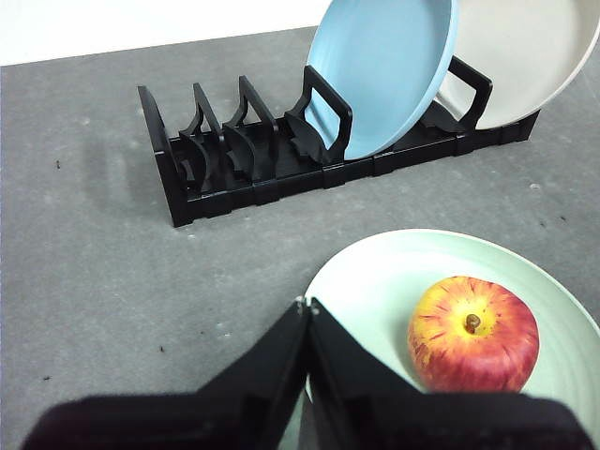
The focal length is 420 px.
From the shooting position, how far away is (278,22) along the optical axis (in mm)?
712

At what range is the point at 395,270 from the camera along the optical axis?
0.34m

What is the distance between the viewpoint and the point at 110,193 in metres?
0.41

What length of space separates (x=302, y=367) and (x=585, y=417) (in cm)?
23.7

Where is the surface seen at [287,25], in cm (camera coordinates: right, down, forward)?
(-3.4, -33.7, 72.1)

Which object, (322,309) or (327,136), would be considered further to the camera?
(327,136)

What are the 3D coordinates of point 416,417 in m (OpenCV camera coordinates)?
(0.014, 0.024, 0.053)

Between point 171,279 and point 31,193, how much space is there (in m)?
0.19

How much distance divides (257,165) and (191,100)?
19.7 centimetres

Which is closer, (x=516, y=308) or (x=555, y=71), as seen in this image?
(x=516, y=308)

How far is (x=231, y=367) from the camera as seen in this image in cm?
8.8

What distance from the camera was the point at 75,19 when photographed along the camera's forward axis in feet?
1.98

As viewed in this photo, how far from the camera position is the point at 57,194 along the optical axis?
0.41 metres

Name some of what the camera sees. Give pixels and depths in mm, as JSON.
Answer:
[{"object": "apple", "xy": [474, 332], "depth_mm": 251}]

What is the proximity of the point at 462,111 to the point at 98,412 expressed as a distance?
49.8 cm

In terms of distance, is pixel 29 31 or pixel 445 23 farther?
pixel 29 31

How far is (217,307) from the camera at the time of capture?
0.32m

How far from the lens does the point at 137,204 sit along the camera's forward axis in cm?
40.2
